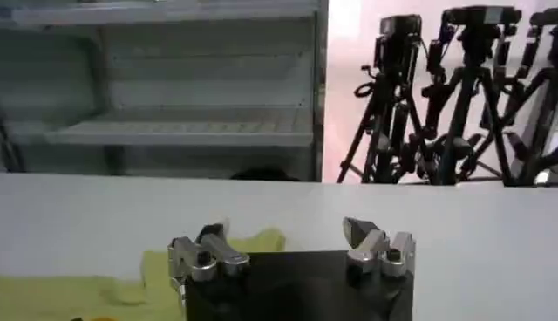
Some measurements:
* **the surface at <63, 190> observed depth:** 0.447 meters
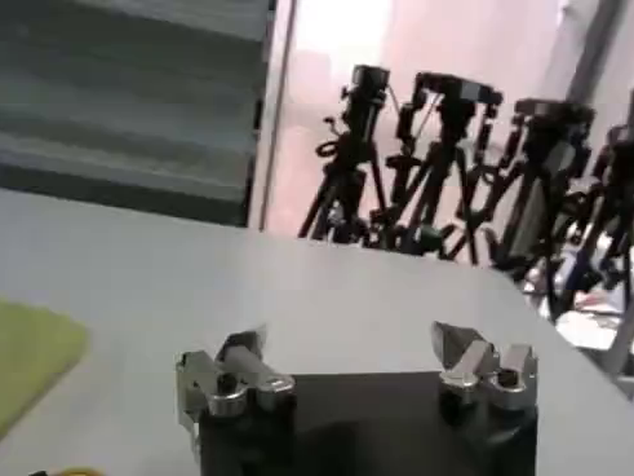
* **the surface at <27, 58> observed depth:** 1.284 meters
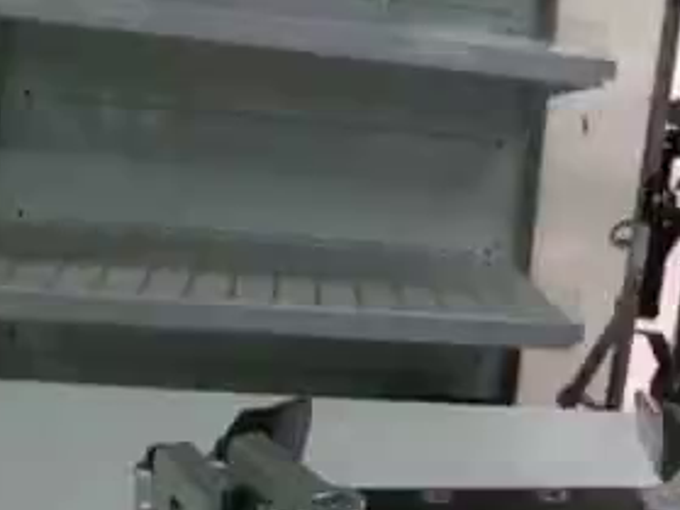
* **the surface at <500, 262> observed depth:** 1.419 meters
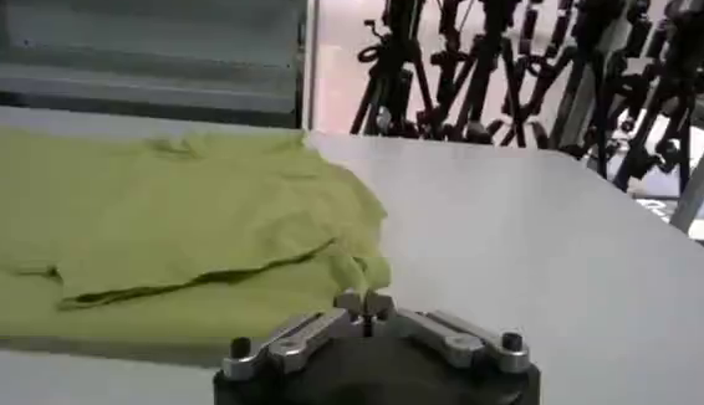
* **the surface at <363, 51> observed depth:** 1.271 meters
